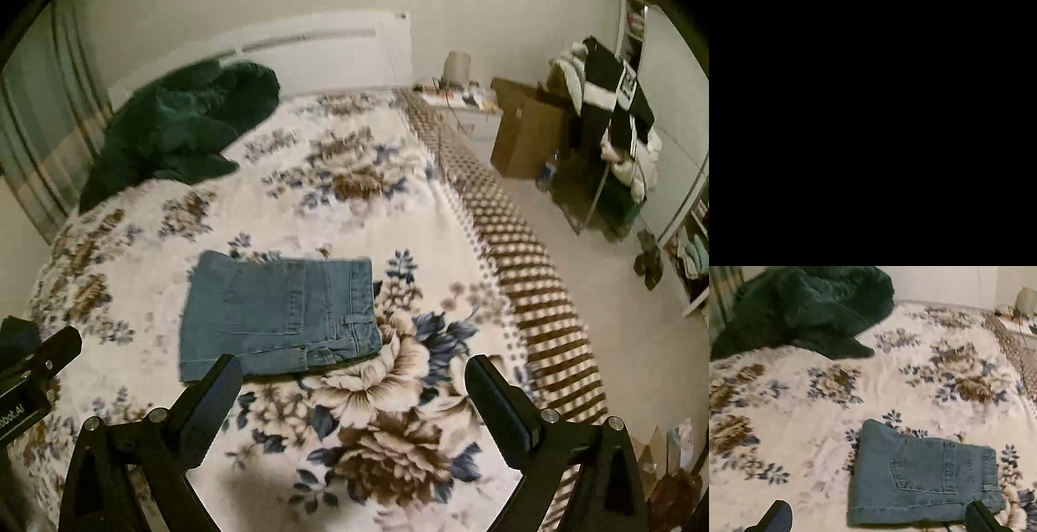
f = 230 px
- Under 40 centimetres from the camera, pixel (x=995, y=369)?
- no
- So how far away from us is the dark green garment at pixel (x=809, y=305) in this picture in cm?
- 88.6 centimetres
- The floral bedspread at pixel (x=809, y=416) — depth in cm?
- 63.3 centimetres
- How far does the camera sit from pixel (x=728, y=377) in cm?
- 81.7 centimetres
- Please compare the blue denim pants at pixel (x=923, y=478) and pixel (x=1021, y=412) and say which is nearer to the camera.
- the blue denim pants at pixel (x=923, y=478)
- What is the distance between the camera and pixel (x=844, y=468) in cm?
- 50.4 centimetres
